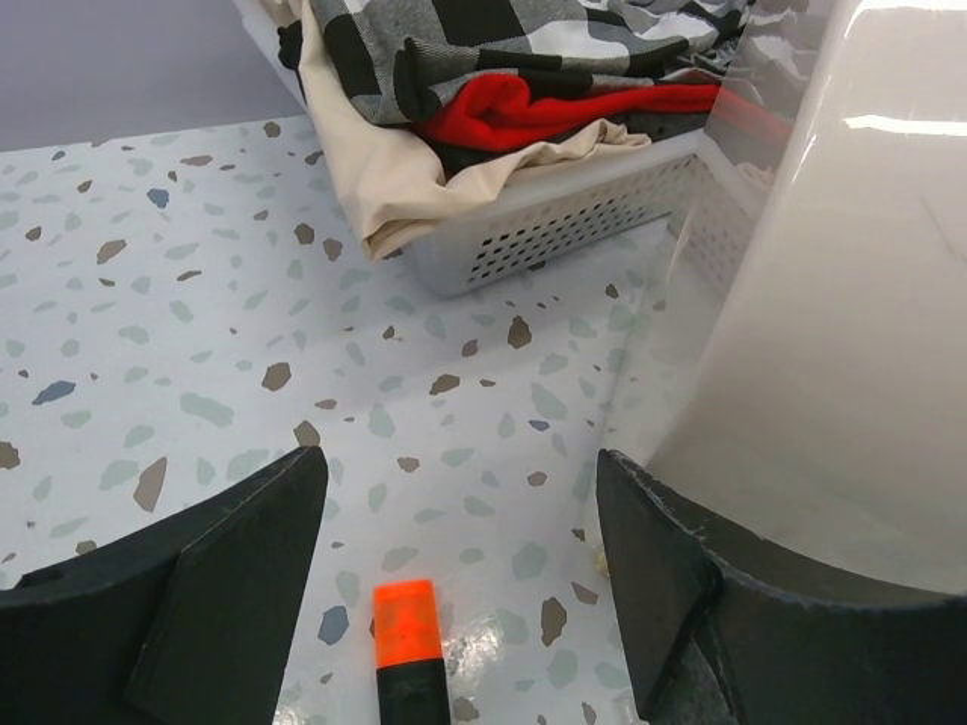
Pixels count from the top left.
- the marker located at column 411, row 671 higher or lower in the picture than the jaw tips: Lower.
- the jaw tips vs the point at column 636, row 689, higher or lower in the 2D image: Higher.
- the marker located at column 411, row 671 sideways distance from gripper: 2.4cm left.
